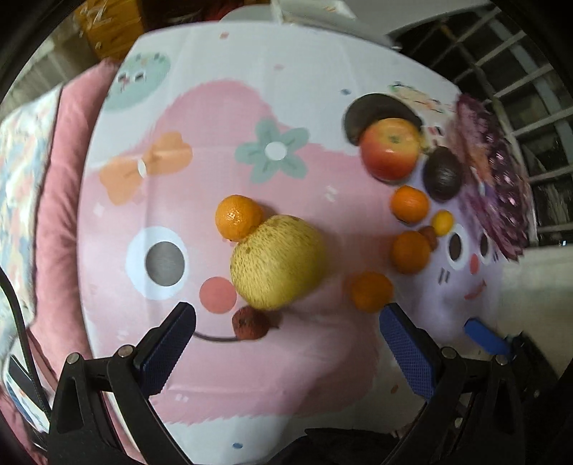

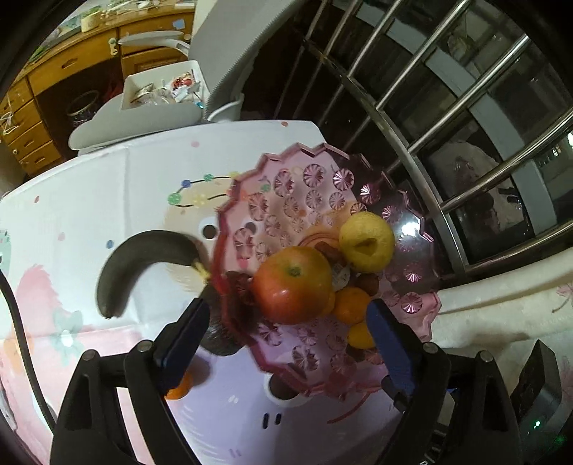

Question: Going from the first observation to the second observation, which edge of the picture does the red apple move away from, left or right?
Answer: right

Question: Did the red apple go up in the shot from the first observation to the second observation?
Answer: no

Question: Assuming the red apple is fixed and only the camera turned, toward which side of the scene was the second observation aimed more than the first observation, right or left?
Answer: right

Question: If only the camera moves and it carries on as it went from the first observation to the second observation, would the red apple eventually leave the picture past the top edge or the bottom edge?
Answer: the bottom edge

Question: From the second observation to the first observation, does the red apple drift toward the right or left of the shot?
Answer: right

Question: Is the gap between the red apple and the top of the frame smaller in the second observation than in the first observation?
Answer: no

